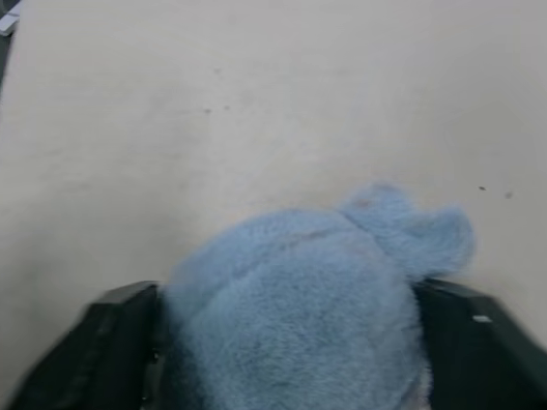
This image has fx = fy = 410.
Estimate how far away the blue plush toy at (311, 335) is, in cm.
8.9
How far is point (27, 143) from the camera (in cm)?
14.8
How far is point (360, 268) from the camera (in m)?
0.086
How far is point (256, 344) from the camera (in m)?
0.081
